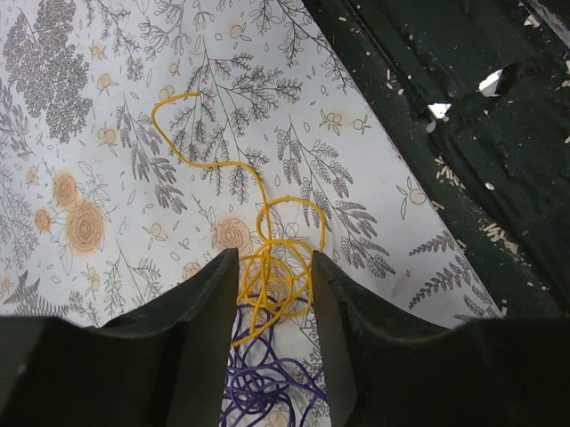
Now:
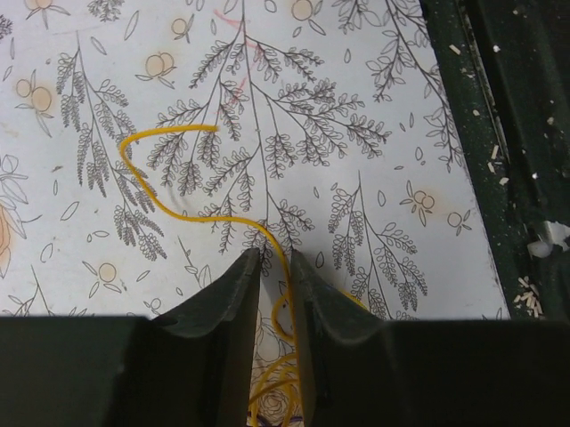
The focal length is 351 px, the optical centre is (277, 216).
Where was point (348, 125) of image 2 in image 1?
[276, 88]
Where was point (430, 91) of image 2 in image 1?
[320, 48]
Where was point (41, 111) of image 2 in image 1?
[111, 143]
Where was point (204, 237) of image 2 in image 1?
[206, 188]
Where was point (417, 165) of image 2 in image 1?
[324, 97]
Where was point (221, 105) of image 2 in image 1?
[202, 104]
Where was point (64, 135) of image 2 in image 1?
[123, 152]
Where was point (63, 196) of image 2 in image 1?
[127, 189]
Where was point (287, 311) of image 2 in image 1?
[264, 223]
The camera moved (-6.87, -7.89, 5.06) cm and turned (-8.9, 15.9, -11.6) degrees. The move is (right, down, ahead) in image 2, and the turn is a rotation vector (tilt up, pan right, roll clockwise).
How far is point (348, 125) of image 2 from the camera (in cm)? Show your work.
In image 1: (276, 88)
Lens distortion: small
Without the rotation = (276, 88) rotated by (8.9, -15.9, 11.6) degrees = (208, 9)
Parallax in x = 208 - 348 = -140 px
Pixels from centre = 208 - 277 = -69 px
Depth = (focal length · move right - pixels from centre · move ahead) / parallax = (351 · (-6.87) - (-69) · 5.06) / (-140) = (-2411.37 - (-349.14)) / (-140) = -2062.23 / (-140) = 14.7 cm
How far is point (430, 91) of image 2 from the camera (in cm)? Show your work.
In image 1: (320, 48)
Lens distortion: small
Without the rotation = (320, 48) rotated by (8.9, -15.9, 11.6) degrees = (264, -19)
Parallax in x = 264 - 430 = -166 px
Pixels from centre = 264 - 277 = -13 px
Depth = (focal length · move right - pixels from centre · move ahead) / parallax = (351 · (-6.87) - (-13) · 5.06) / (-166) = (-2411.37 - (-65.78)) / (-166) = -2345.59 / (-166) = 14.1 cm
